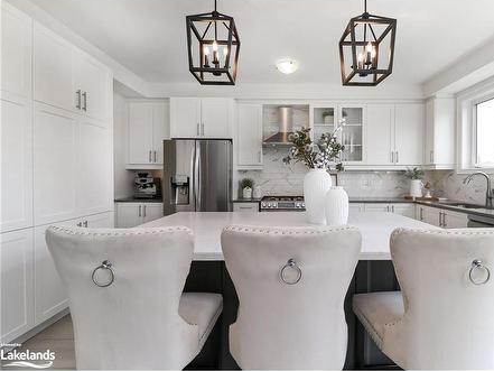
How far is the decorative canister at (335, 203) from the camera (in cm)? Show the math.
Edges: (336, 185), (336, 225)
True size: about 23.4 cm
Size in the image = 225 - 185 = 40 px
Focal length: about 320 px
Depth = focal length * true size / size in the image = 320 * 23.4 / 40 = 187.2 cm
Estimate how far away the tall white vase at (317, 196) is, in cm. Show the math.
Edges: (317, 168), (317, 224)
True size: about 36.9 cm
Size in the image = 224 - 168 = 56 px
Depth = focal length * true size / size in the image = 320 * 36.9 / 56 = 210.9 cm
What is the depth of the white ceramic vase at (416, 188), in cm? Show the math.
Edges: (416, 179), (416, 197)
True size: about 25.7 cm
Size in the image = 197 - 179 = 18 px
Depth = focal length * true size / size in the image = 320 * 25.7 / 18 = 456.9 cm
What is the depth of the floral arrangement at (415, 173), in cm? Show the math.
Edges: (404, 173), (424, 173)
True size: about 28.9 cm
Size in the image = 424 - 404 = 20 px
Depth = focal length * true size / size in the image = 320 * 28.9 / 20 = 462.4 cm
